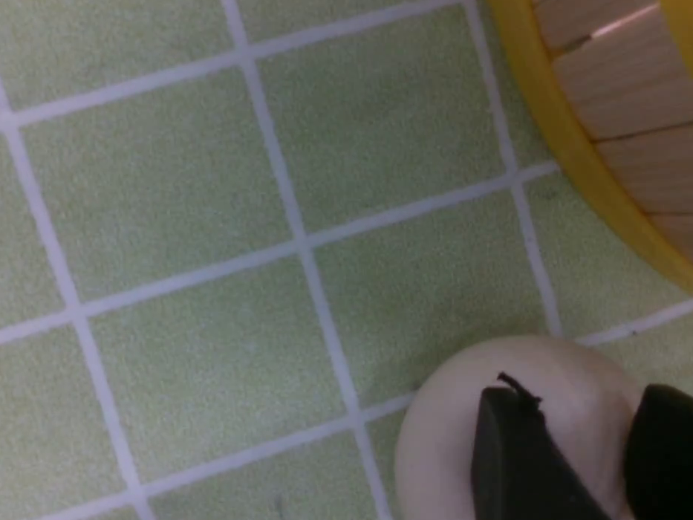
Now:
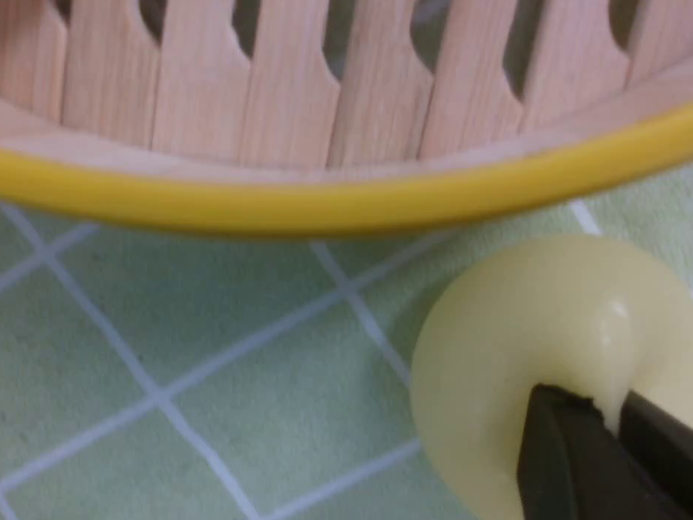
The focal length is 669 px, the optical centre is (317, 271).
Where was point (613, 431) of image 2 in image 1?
on the gripper
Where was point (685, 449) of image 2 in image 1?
on the gripper
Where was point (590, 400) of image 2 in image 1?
on the gripper
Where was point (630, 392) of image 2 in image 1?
moved
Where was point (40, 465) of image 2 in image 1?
out of view
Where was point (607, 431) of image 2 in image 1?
on the gripper
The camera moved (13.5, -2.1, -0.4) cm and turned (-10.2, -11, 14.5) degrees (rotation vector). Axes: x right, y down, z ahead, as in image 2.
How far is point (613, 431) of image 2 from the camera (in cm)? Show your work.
Same point in image 1: it moves with the camera, so can't triangulate
Estimated depth ~ 10.3 cm
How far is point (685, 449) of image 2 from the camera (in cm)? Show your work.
Same point in image 1: it moves with the camera, so can't triangulate
Estimated depth ~ 9.2 cm
